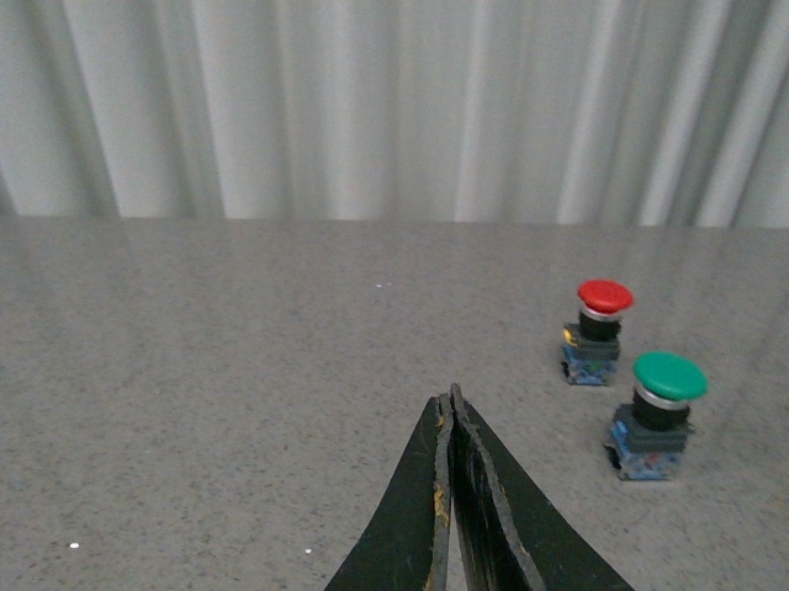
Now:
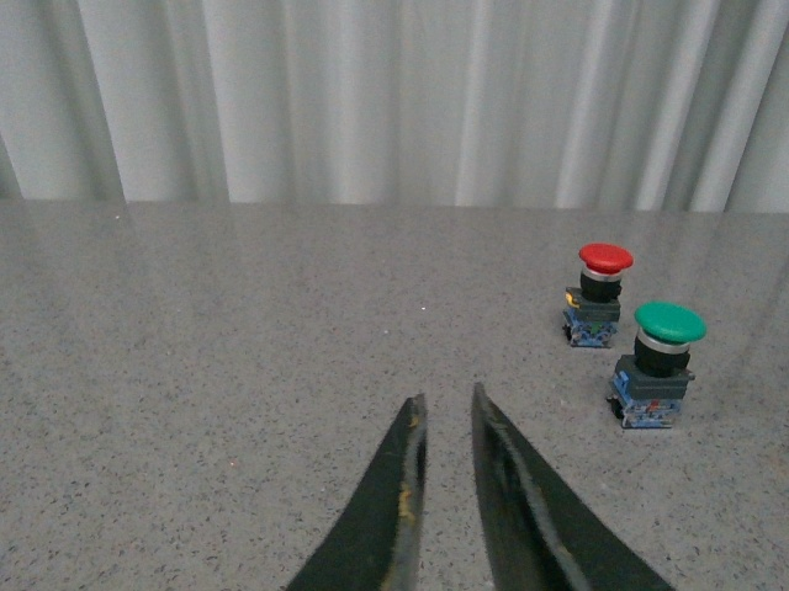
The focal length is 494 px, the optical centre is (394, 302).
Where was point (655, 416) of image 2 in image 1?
[654, 469]
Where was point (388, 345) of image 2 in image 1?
[381, 383]
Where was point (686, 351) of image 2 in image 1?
[685, 407]
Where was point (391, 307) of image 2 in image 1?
[385, 338]
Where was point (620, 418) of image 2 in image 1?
[618, 468]
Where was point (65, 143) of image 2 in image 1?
[59, 159]
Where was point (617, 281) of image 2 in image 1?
[615, 321]
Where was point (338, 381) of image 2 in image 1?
[328, 425]
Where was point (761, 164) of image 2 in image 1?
[769, 177]
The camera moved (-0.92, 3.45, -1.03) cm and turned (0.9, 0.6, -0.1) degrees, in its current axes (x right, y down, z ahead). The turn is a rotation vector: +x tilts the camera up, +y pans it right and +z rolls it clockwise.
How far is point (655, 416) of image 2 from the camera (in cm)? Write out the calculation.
Same point in image 1: (654, 469)
Lens distortion: small
Without the rotation = (654, 469) rotated by (-0.9, -0.6, 0.1) degrees = (649, 477)
Disparity in y = 477 − 416 = 61 px
Pixels from centre = 477 − 302 = 175 px
Depth = (focal length × move down − pixels from centre × move ahead) / disparity = (494 × 3.45 − 175 × (-1.03)) / 61 = (1704.3 − (-180.25)) / 61 = 1884.55 / 61 = 30.9 cm
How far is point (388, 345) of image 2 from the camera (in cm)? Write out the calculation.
Same point in image 1: (381, 383)
Lens distortion: small
Without the rotation = (381, 383) rotated by (-0.9, -0.6, 0.1) degrees = (376, 391)
Disparity in y = 391 − 345 = 46 px
Pixels from centre = 391 − 302 = 89 px
Depth = (focal length × move down − pixels from centre × move ahead) / disparity = (494 × 3.45 − 89 × (-1.03)) / 46 = (1704.3 − (-91.67)) / 46 = 1795.97 / 46 = 39.0 cm
